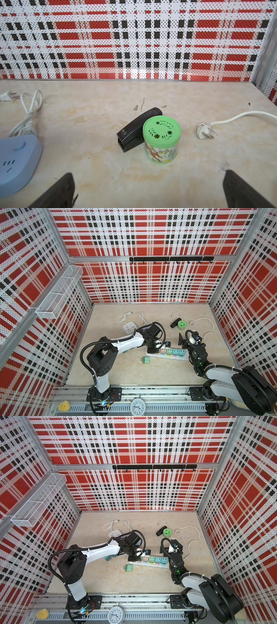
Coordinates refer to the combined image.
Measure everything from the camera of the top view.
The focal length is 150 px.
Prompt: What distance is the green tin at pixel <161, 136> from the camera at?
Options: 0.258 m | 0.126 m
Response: 0.258 m

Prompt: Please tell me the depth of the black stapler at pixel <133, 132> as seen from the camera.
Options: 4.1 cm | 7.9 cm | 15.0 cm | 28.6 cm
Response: 28.6 cm

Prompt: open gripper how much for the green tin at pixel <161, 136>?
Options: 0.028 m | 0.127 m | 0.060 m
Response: 0.060 m

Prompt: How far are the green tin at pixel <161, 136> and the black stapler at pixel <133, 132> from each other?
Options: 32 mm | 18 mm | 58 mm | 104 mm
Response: 58 mm

